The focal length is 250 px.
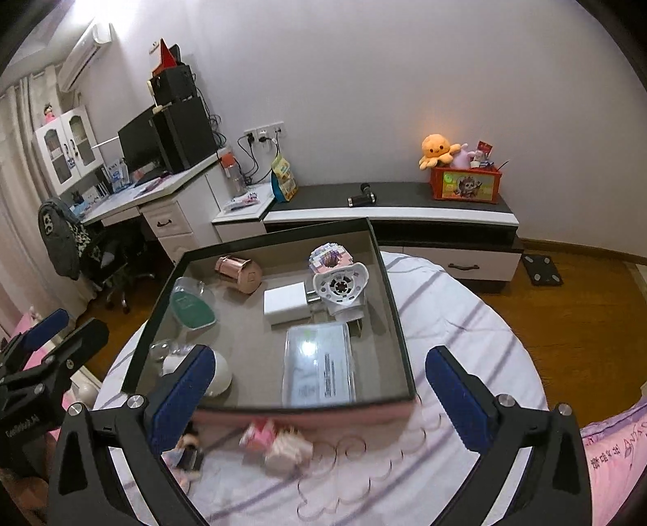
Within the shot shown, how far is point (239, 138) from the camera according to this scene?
1.264 meters

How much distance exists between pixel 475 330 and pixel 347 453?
17.6 centimetres

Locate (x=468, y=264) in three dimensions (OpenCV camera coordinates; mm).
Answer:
(661, -2, 1017)

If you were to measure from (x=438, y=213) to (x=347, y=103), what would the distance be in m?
0.672

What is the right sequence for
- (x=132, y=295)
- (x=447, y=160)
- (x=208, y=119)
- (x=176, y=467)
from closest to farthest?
(x=176, y=467)
(x=447, y=160)
(x=208, y=119)
(x=132, y=295)

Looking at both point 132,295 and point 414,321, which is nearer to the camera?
point 414,321

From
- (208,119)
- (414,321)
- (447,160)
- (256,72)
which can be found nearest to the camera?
(414,321)

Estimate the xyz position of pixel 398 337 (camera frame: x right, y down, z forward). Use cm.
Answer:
(6.1, 6.0, 19.1)

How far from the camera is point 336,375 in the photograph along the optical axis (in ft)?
0.621

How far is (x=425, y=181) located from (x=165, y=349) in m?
1.321

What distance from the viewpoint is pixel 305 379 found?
0.193 m

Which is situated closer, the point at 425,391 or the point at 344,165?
the point at 425,391

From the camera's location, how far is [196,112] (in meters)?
1.045

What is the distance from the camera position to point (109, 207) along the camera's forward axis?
1.169 m

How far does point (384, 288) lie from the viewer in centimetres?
24.3

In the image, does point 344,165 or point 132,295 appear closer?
point 344,165

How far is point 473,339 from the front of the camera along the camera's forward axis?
0.713ft

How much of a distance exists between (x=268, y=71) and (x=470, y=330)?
1356 mm

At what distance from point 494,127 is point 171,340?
1.448 m

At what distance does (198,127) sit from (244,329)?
128.1 cm

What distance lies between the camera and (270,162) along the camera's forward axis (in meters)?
1.323

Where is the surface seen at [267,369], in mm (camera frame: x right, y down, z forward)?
(-57, 108, 237)

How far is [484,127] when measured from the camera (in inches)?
36.43
